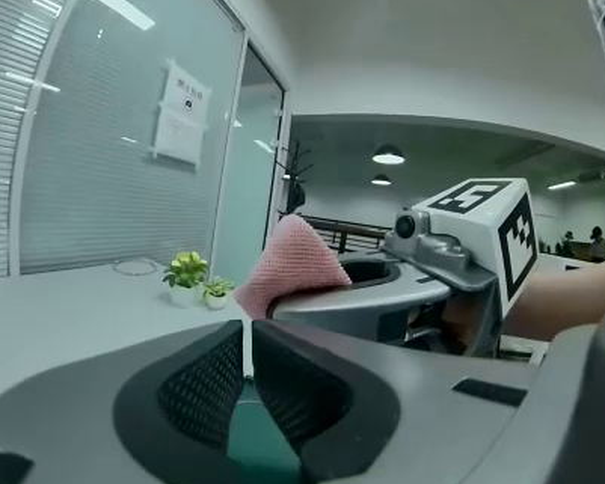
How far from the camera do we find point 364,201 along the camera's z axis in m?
3.54

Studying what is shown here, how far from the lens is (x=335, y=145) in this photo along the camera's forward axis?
3504 millimetres

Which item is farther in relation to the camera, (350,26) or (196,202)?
(350,26)

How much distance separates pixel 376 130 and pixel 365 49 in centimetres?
117.9

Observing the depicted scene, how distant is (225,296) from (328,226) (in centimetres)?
188.6

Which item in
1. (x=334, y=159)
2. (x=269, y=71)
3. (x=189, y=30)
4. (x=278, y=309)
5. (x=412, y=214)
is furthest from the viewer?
(x=334, y=159)

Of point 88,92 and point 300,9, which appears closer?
point 88,92

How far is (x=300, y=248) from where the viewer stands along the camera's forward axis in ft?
0.42

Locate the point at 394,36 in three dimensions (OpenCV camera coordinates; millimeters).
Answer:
(1158, -2156, 1936)

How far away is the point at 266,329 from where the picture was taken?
0.337 feet

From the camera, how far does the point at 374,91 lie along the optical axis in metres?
2.06

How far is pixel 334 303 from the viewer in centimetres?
12.7

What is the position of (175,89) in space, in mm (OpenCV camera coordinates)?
(-565, -719, 807)

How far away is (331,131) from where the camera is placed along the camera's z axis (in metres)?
3.16

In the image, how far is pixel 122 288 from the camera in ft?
1.81

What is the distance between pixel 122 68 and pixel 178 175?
560 millimetres

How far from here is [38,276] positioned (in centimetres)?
40.2

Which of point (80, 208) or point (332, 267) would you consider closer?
point (332, 267)

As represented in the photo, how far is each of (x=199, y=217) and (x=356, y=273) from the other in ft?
3.98

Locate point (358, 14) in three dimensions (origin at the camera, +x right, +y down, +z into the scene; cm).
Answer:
(84.1, -259.0, 196.3)

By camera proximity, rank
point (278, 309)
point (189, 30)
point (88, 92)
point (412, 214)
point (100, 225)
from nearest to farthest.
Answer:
point (278, 309)
point (412, 214)
point (88, 92)
point (100, 225)
point (189, 30)

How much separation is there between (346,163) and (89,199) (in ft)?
11.40

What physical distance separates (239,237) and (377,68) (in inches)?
88.00
